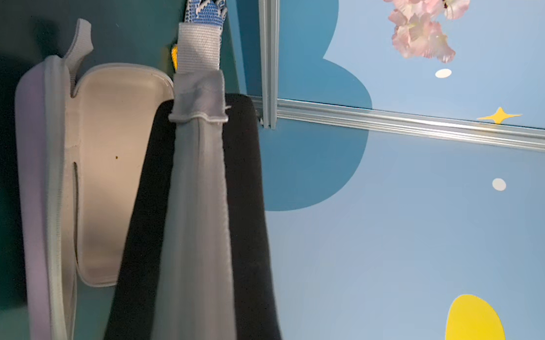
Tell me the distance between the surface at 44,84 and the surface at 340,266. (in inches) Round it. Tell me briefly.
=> The surface at 44,84 and the surface at 340,266 sit about 27 inches from each other.
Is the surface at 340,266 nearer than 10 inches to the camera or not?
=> No.
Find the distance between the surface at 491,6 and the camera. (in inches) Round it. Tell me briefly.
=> The surface at 491,6 is at a depth of 22 inches.
